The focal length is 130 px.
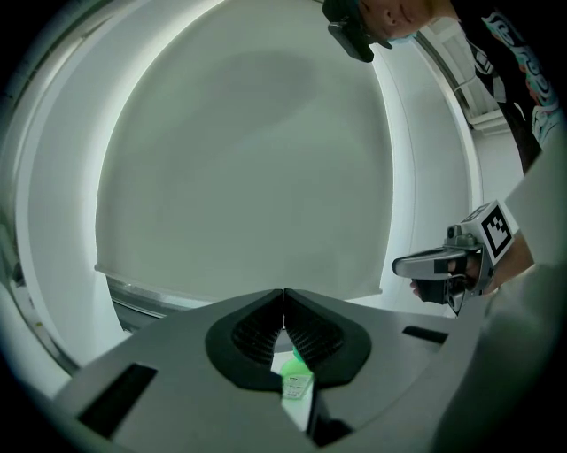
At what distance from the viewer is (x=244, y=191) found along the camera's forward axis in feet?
0.800

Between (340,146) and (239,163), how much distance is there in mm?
233

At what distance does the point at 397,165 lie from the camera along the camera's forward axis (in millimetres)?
303

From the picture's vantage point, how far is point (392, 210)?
1.049ft

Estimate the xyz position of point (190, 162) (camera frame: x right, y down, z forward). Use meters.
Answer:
(-0.183, -0.122, 0.217)

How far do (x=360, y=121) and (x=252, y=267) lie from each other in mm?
464

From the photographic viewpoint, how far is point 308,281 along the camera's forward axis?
28.7 cm

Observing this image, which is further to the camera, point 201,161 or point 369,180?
point 369,180

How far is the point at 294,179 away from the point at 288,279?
0.211 m

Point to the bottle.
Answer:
(297,380)

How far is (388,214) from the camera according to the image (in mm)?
323

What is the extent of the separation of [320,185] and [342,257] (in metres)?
0.177

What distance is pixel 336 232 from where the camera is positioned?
0.289 metres

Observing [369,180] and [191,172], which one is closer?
[191,172]

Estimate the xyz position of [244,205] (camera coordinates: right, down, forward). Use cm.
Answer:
(-7.5, -3.6, 24.6)

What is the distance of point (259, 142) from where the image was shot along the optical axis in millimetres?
240

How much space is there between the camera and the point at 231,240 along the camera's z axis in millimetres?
247
